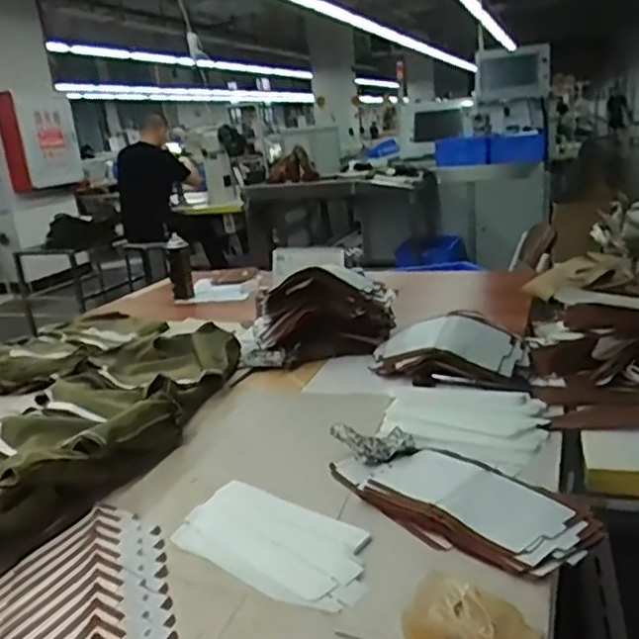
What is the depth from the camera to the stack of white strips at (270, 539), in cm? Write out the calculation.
Edge pixels: (184, 518), (365, 589)
Physical size parallel to the image plane ≈ 22.7 cm
Size in pixels = √((365 − 184)² + (589 − 518)²) = 194 px
Focal length ≈ 650 px
Distance from the camera = focal length × physical size / size in pixels = 650 × 22.7 / 194 = 76.1 cm
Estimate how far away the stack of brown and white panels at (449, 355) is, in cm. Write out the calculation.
Edge pixels: (376, 349), (525, 353)
Physical size parallel to the image plane ≈ 26.5 cm
Size in pixels = √((525 − 376)² + (353 − 349)²) = 149 px
Distance from the camera = focal length × physical size / size in pixels = 650 × 26.5 / 149 = 115.6 cm
